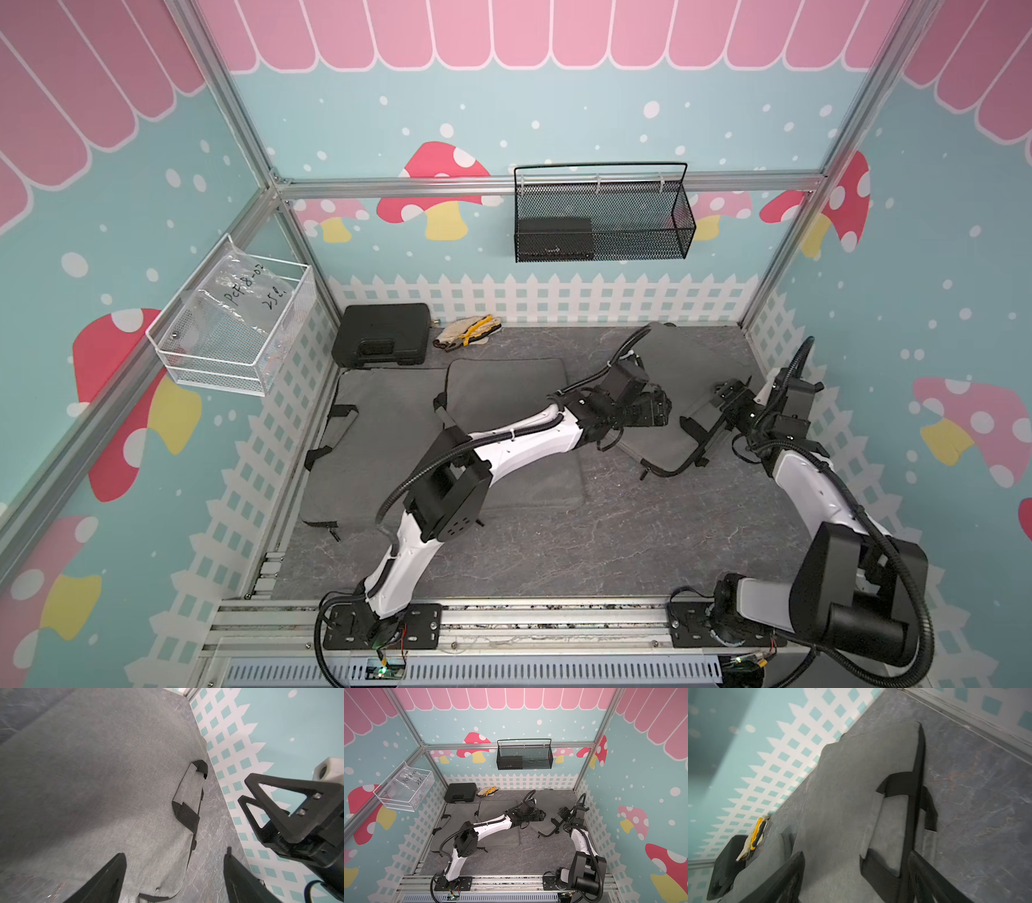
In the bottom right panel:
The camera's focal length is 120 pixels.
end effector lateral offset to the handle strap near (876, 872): right 3.0 centimeters
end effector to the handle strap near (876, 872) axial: 6.0 centimeters
